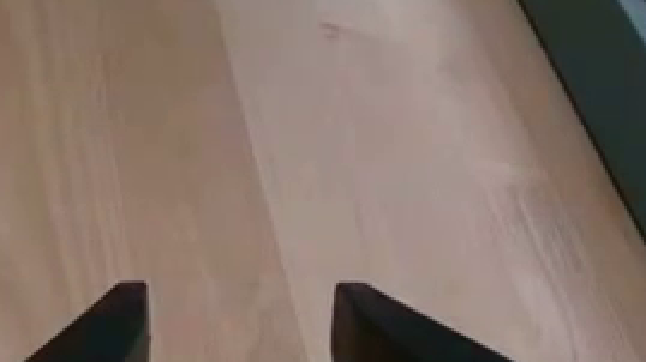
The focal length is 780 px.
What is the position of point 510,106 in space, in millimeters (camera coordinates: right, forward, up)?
(75, 344, 31)

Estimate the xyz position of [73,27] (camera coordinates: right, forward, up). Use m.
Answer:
(-0.077, 0.230, 0.048)

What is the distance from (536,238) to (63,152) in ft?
0.584

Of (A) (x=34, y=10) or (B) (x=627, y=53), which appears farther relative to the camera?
(B) (x=627, y=53)

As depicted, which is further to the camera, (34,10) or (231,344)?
(34,10)

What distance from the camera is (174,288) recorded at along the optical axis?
19.9cm

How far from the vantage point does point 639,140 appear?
0.346 m

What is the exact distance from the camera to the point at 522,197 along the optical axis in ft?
1.020

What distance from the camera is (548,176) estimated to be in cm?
33.0

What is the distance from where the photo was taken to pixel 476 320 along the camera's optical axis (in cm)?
25.8

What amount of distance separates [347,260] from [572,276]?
3.95 inches

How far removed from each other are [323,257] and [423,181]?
0.063m

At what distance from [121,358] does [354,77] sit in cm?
22.7

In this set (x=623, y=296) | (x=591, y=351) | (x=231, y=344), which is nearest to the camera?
(x=231, y=344)

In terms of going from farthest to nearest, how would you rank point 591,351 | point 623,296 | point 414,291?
point 623,296 > point 591,351 > point 414,291

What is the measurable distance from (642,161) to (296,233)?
0.175 m

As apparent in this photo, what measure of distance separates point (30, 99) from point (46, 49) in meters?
0.022

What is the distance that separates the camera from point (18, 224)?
7.20 inches

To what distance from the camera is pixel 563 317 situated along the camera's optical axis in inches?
11.17

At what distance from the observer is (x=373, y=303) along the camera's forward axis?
10.2cm

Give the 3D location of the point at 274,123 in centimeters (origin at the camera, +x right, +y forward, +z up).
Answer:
(-1.7, 25.7, 1.9)

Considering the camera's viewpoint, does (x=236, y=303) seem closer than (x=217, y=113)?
Yes

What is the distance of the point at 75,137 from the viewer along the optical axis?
20.8cm
